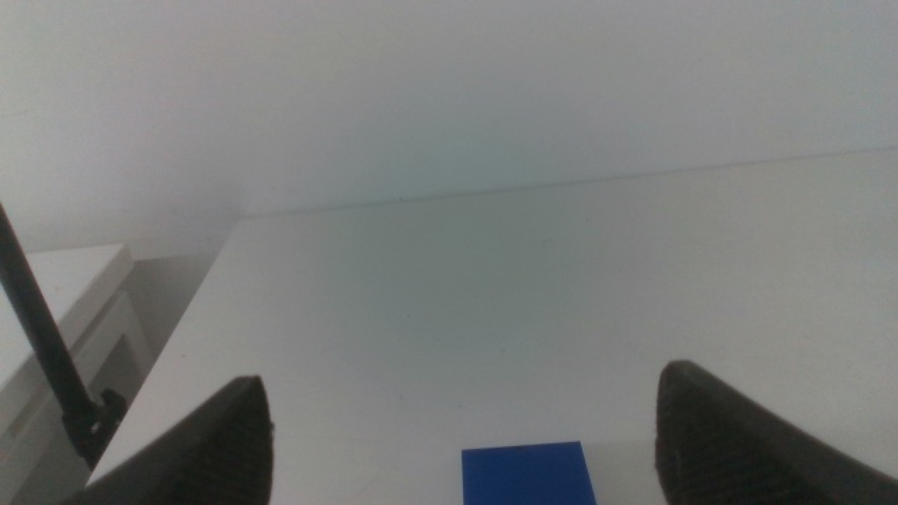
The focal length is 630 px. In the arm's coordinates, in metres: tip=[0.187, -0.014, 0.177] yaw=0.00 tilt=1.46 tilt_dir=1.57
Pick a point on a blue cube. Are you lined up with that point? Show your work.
Blue cube: pixel (529, 474)
Spot straight below the gripper: below the picture
Offset right in the picture ≈ 0.020 m
Offset up in the picture ≈ 0.095 m
Picture right, in the arm's axes = (cos(yaw), sin(yaw)) = (cos(0.00), sin(0.00)) = (1.000, 0.000)
Picture up, in the arm's axes = (-sin(yaw), cos(yaw)) = (0.000, 1.000)
Move = offset right × picture right + offset up × picture up = 0.020 × (1.000, 0.000) + 0.095 × (0.000, 1.000) = (0.020, 0.095) m
Target = tip + move = (0.187, -0.014) + (0.020, 0.095) = (0.207, 0.081) m
Length of the move = √(0.020² + 0.095²) = 0.097 m
Lined up (within 0.02 m)? 0.097 ≥ 0.02, so no
